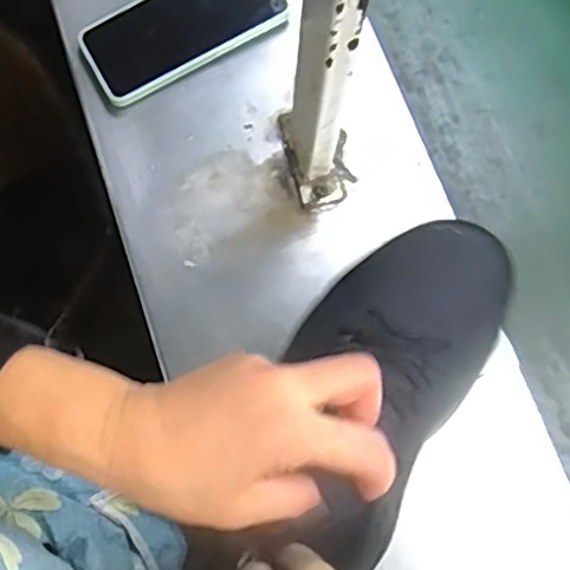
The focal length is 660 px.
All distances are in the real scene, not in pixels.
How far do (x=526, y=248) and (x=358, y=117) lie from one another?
15.8 centimetres

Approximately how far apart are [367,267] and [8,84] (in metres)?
0.755

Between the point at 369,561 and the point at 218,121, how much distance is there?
1.137 ft

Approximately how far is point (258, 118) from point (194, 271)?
13.2cm

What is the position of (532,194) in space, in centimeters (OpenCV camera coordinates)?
(18.3, -6.6, 53.1)

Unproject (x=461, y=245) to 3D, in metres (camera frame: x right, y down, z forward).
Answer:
(0.105, -0.023, 0.419)

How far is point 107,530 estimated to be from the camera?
421 mm

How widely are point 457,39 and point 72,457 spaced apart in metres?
0.466

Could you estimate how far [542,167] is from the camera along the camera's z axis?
537 mm

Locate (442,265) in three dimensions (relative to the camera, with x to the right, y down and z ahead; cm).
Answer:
(9.2, -1.0, 41.1)

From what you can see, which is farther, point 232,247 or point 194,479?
point 232,247

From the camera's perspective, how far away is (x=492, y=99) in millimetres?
557

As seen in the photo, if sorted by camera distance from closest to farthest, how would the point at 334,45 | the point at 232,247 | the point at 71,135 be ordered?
1. the point at 334,45
2. the point at 232,247
3. the point at 71,135

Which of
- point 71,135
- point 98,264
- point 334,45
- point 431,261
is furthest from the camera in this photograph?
point 71,135

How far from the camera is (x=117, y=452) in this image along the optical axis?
0.855 feet

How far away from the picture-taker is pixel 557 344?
499 mm

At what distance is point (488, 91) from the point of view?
560 millimetres

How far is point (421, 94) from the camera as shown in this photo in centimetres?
55.4

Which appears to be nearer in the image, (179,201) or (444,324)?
(444,324)

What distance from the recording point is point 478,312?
396mm

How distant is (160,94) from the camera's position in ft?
1.751

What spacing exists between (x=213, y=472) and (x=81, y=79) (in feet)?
1.269

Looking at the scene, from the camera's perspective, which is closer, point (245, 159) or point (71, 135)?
point (245, 159)
